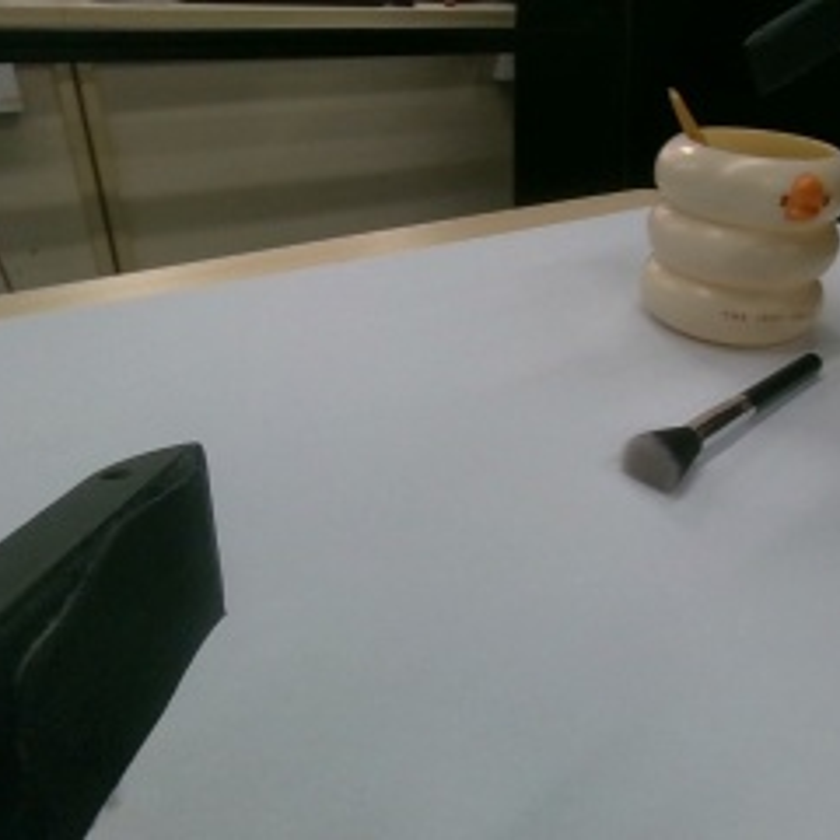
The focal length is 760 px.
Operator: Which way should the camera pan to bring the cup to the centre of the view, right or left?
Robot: Right
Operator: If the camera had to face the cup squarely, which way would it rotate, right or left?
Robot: Right
